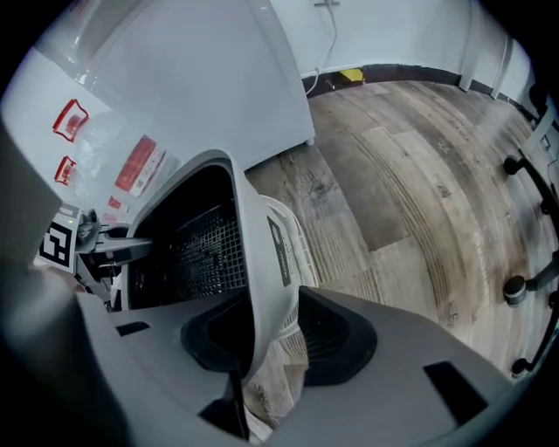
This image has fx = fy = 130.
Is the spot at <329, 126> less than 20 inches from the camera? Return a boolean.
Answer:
true
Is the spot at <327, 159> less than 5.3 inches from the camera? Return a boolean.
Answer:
false
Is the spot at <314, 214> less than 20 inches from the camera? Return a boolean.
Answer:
true
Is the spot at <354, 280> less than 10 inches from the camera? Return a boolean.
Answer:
true
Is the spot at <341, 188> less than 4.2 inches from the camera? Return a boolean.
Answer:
false
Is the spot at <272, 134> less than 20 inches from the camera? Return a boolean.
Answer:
true
